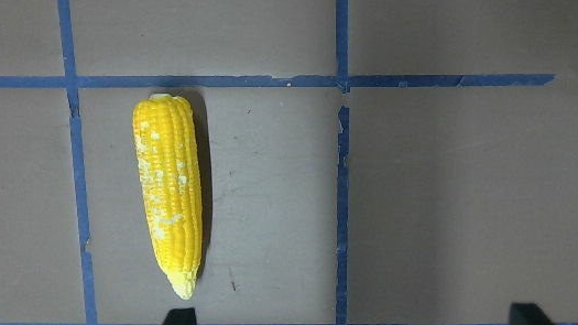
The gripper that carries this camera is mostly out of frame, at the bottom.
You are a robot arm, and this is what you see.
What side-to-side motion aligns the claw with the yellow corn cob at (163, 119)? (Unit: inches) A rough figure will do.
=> 5 inches left.
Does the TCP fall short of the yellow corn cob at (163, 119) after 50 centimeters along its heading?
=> No
